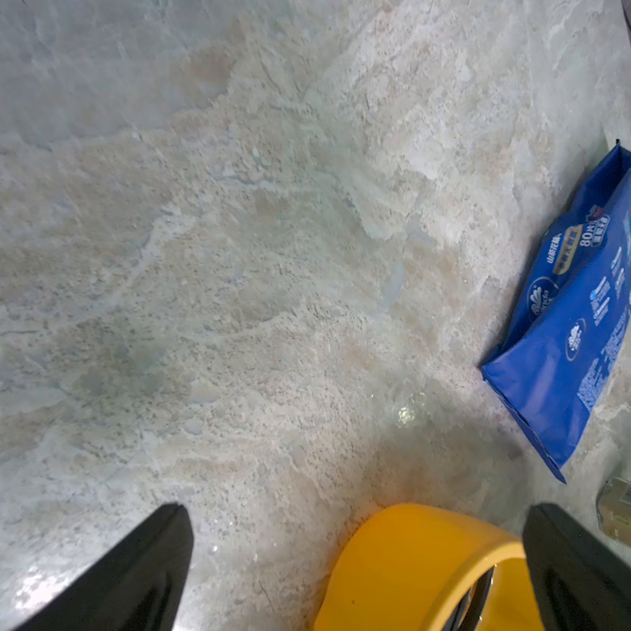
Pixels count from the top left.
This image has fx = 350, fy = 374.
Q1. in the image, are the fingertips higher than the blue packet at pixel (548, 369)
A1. no

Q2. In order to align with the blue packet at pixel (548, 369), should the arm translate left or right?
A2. right

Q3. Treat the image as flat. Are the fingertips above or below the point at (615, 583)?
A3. above

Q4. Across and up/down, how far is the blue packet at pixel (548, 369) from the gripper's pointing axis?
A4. 12.4 centimetres right, 4.1 centimetres down

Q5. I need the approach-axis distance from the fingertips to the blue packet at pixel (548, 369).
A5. about 12.9 centimetres

